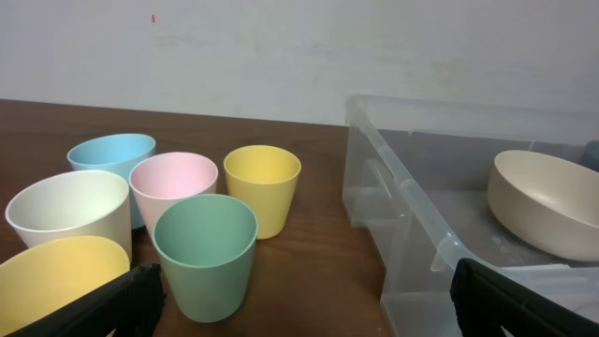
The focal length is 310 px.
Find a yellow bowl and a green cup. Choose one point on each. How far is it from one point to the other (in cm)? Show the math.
Yellow bowl: at (71, 265), depth ≈ 20.7 cm
Green cup: at (204, 233), depth ≈ 26.9 cm
Difference in the image plane ≈ 7.3 cm
Depth difference = 26.9 - 20.7 = 6.2 cm
Total distance = √(difference in the image plane² + depth difference²) = √(7.3² + 6.2²) = 9.6 cm
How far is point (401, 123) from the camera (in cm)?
37.6
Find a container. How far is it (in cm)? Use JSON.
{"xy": [425, 145], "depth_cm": 39.5}
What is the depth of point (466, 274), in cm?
8.7
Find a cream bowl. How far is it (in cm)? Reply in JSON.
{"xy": [544, 188], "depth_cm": 38.1}
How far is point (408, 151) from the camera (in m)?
0.397
